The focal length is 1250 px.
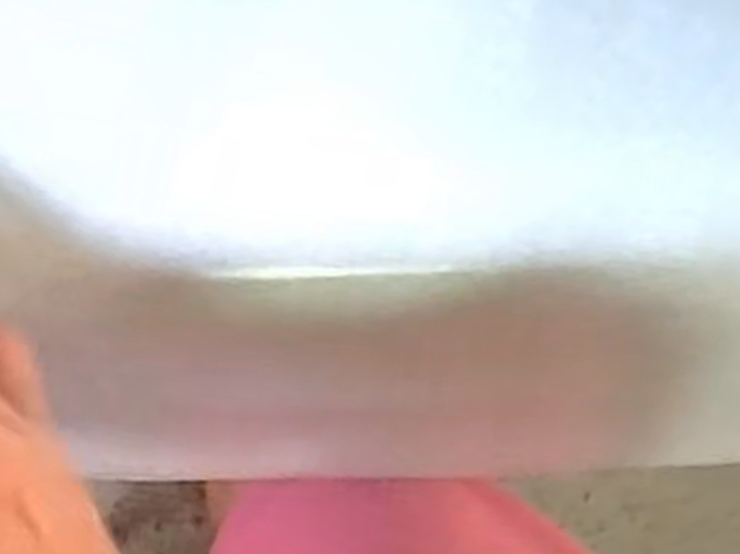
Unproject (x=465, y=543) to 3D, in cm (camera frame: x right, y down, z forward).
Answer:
(3.5, 10.0, 48.2)

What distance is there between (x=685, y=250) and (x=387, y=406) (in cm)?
10.6

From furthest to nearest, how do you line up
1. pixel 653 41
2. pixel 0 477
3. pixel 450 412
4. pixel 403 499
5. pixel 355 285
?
pixel 403 499
pixel 450 412
pixel 653 41
pixel 355 285
pixel 0 477

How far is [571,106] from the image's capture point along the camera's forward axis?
353mm

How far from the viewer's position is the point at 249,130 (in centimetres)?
33.8

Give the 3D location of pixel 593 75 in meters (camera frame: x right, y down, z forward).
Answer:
(0.062, -0.057, 0.361)

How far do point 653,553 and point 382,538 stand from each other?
28.82 inches

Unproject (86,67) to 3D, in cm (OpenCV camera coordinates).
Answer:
(-7.8, -5.8, 33.9)

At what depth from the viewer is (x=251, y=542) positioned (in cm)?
49.6

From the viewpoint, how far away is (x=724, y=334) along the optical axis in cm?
37.9

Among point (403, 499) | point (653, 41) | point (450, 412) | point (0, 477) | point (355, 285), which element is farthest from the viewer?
point (403, 499)

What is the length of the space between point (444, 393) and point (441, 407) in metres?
0.012

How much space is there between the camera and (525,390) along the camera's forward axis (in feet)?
1.328

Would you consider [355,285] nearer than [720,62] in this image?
Yes

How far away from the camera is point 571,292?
0.349m

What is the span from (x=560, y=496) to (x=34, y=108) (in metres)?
0.888

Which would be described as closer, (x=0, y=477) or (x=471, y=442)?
(x=0, y=477)

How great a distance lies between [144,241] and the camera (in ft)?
1.054

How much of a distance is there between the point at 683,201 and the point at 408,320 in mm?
80

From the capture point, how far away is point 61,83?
335 mm

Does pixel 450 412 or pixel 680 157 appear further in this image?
pixel 450 412

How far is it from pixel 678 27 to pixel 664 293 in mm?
79

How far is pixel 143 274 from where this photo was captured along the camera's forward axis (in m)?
0.322
